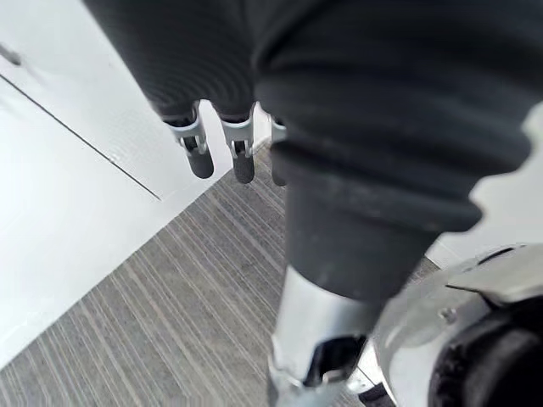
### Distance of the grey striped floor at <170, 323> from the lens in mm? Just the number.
647

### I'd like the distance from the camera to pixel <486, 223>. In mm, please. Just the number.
393

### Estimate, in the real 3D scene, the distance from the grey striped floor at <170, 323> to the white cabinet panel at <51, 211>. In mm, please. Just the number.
360

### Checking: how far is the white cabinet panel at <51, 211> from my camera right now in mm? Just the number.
506

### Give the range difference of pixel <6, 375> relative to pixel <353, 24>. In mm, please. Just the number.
637

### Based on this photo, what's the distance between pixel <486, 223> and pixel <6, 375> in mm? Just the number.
1181

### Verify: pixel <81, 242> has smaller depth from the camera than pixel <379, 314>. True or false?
false

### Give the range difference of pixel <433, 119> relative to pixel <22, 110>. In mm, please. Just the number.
-319

